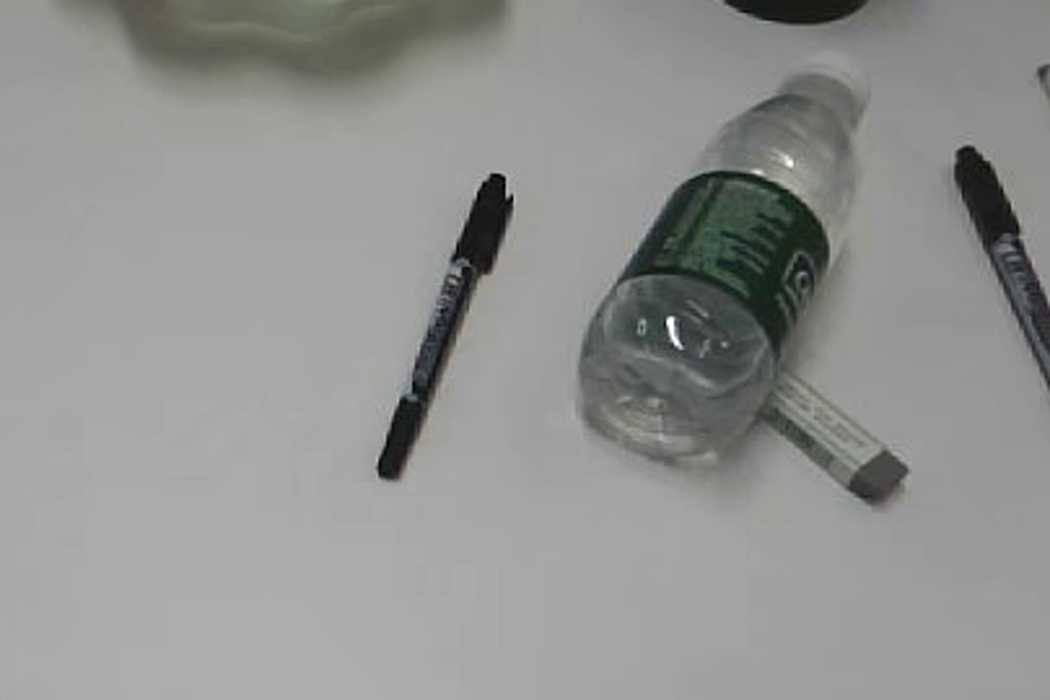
The bottle appears at a camera distance of 15 inches.
Side to side, the width of the bottle is about 2 inches.
The pen at (x=981, y=193) appears at a camera distance of 19 inches.
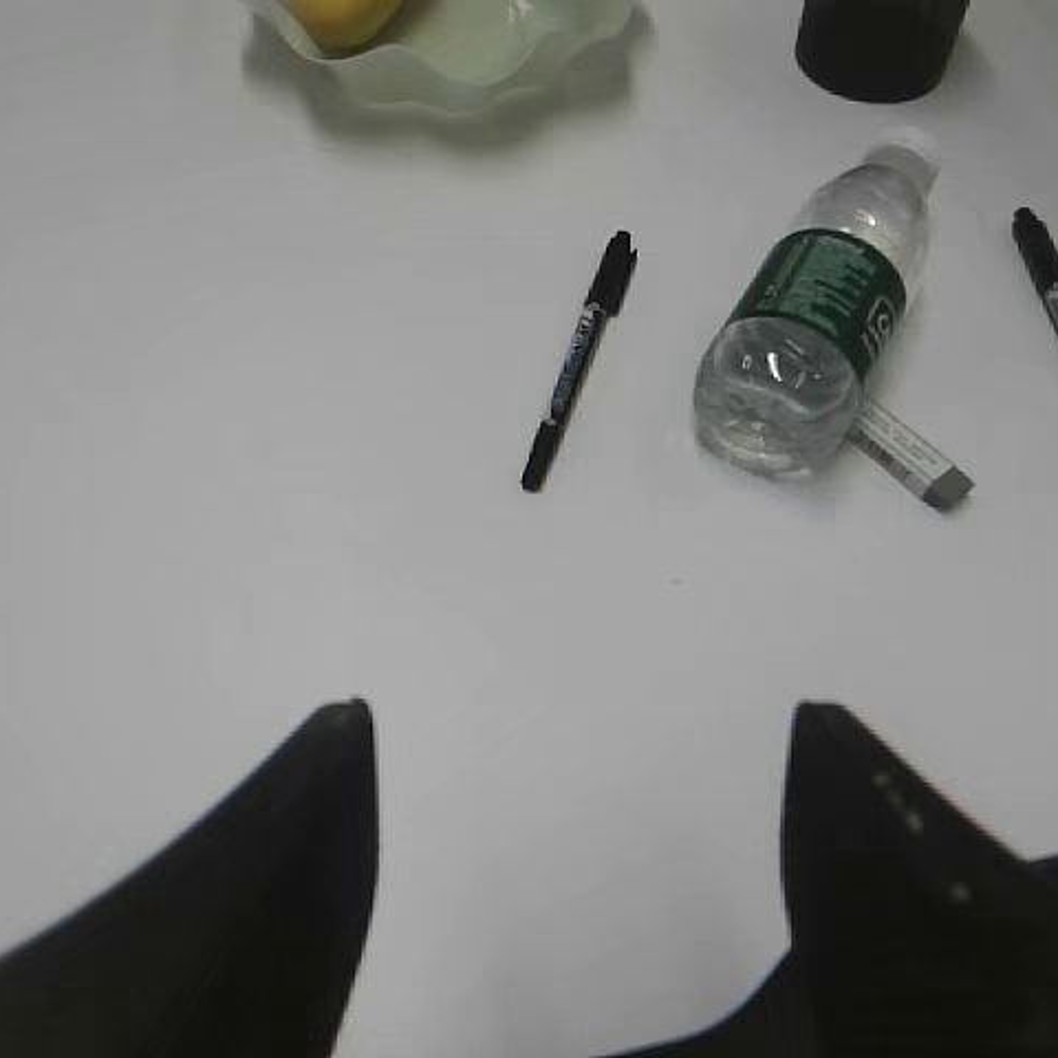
The bottle appears at a camera distance of 15 inches.
The pen at (x=1034, y=243) appears at a camera distance of 19 inches.
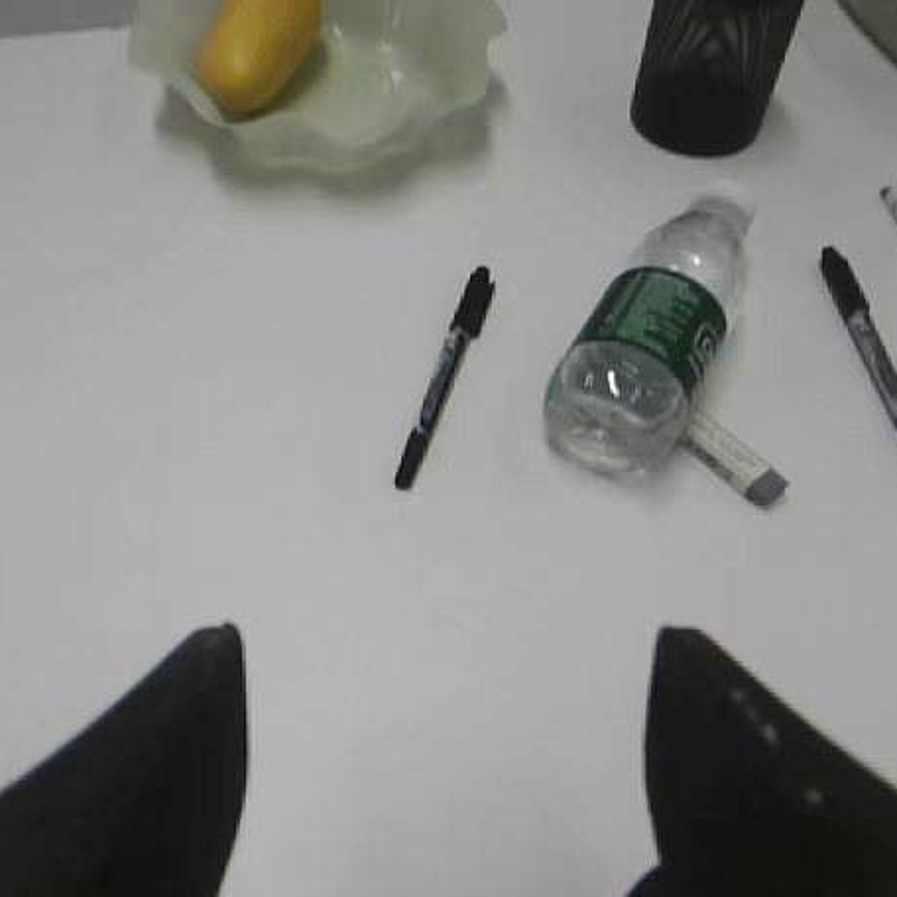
The mango appears at a camera distance of 22 inches.
The pen holder at (x=713, y=54) appears at a camera distance of 21 inches.
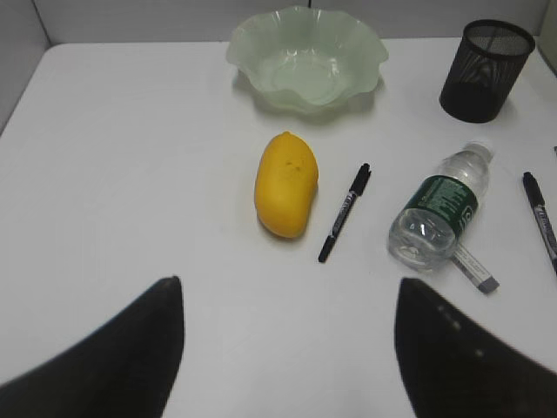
The mango appears at a camera distance of 17 inches.
The bottle appears at a camera distance of 16 inches.
